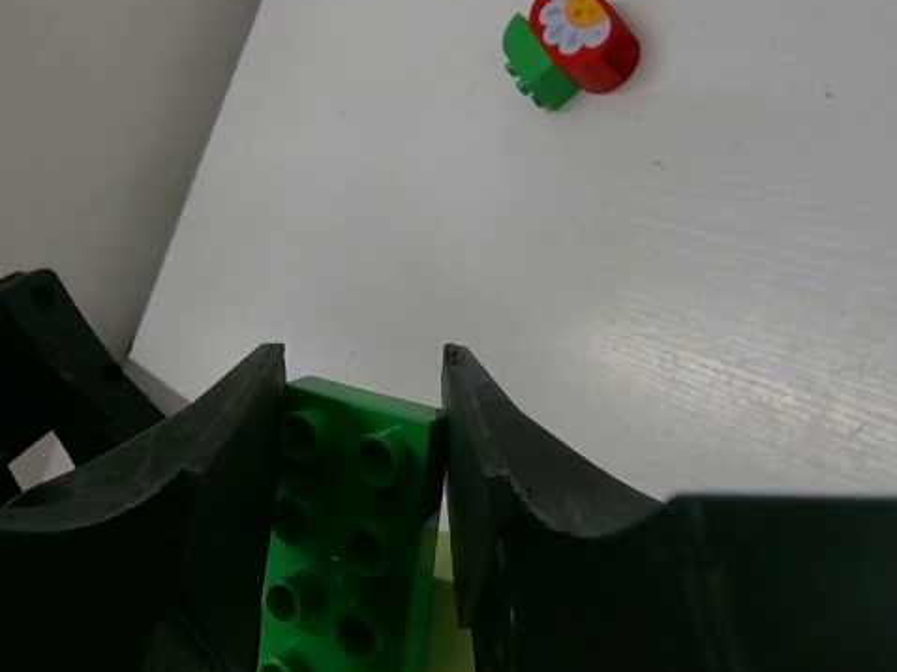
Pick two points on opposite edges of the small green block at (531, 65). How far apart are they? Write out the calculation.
True size: about 5.2 cm
Edges: (505, 32), (562, 105)
Size in the image = sqrt((562 - 505)^2 + (105 - 32)^2) = 93 px
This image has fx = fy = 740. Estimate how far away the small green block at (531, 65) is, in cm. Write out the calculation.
Distance = focal length * true size / size in the image = 740 * 5.2 / 93 = 41.4 cm
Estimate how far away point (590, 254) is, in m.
0.38
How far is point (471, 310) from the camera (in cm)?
41.7
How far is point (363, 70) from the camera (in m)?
0.54
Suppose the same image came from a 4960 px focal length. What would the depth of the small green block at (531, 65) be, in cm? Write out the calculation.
Distance = focal length * true size / size in the image = 4960 * 5.2 / 93 = 277.3 cm
